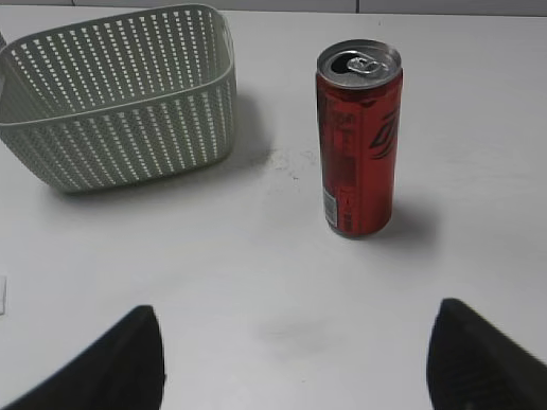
### What vertical offset, in the gripper frame, lies between the can at pixel 359,73 and the gripper's approach axis? Use a full sentence.
To bring the jaws onto the can at pixel 359,73 vertically in the wrist view, the gripper should travel 3.3 centimeters up.

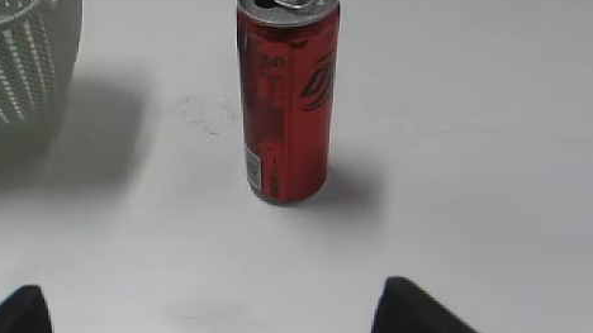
### What vertical offset, in the gripper frame, lies between the can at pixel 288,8 and the gripper's approach axis? Use a full sentence.
To bring the jaws onto the can vertically in the wrist view, the gripper should travel 3.3 centimeters up.

